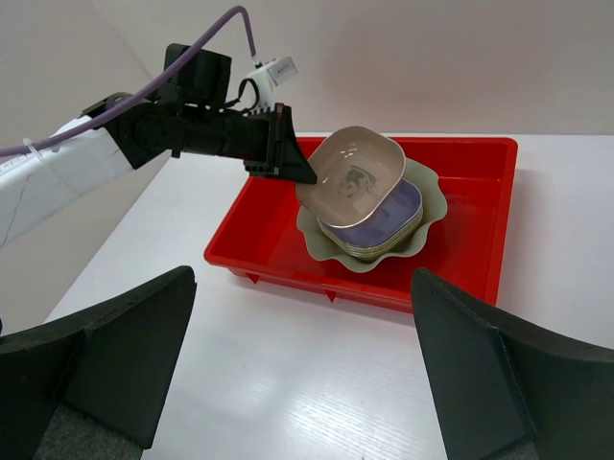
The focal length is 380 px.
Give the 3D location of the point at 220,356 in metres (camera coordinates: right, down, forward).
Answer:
(-0.147, 0.198, 0.577)

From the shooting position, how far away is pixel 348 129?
1.784 feet

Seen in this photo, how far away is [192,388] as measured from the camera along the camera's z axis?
0.559 m

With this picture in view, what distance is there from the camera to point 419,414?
44.2 centimetres

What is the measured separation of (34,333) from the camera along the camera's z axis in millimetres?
81

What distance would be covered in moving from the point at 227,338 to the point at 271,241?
0.607ft

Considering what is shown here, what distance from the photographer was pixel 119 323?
93 millimetres

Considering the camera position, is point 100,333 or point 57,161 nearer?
point 100,333

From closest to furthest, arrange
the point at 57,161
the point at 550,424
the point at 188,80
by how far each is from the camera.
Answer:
the point at 550,424, the point at 57,161, the point at 188,80

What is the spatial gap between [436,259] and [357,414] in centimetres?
24.2

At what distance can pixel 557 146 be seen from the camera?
2.006 ft

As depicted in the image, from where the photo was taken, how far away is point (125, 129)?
0.369 m

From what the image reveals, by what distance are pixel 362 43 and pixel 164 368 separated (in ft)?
2.050

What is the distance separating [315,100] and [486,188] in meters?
0.377

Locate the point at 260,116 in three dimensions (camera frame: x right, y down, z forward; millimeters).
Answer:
(-70, -142, 481)

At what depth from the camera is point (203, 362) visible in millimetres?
580

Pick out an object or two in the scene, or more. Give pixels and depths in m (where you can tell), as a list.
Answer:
- white zip tie (27, 141)
- small white plug (275, 70): 0.472 m

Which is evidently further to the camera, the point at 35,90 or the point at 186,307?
the point at 35,90
